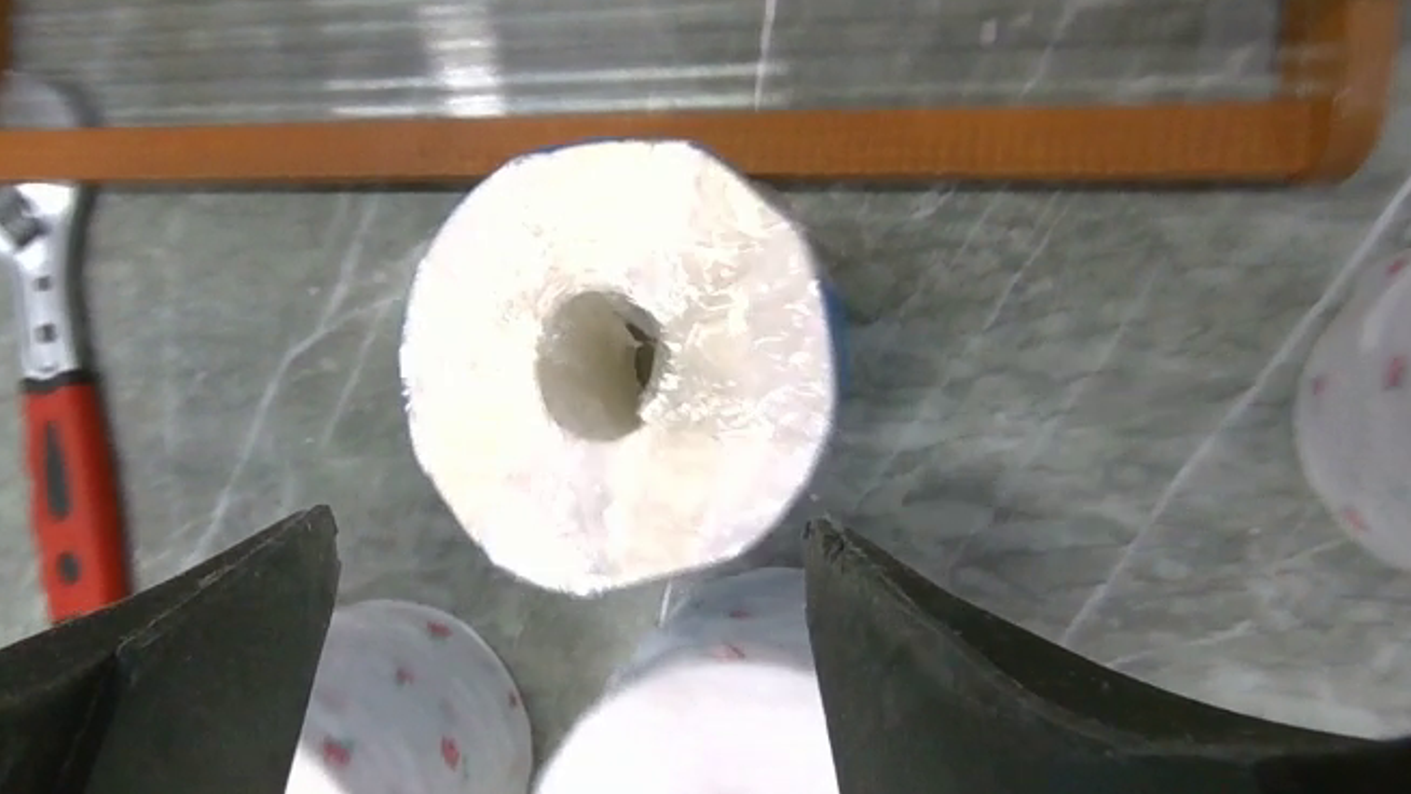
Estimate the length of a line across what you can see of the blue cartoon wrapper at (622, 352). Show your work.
Physical size ≈ 10.4 cm
Opposite edges: (581, 145), (667, 575)
Apparent size = √((667 - 581)² + (575 - 145)²) = 439 px
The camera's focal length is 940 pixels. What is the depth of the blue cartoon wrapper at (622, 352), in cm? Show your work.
Distance from the camera = focal length · physical size / apparent size = 940 · 10.4 / 439 = 22.3 cm
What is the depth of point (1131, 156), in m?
0.264
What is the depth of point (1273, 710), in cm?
28.0
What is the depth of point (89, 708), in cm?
7.9
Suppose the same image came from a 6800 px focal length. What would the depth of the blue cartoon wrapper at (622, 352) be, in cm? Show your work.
Distance from the camera = focal length · physical size / apparent size = 6800 · 10.4 / 439 = 161.1 cm
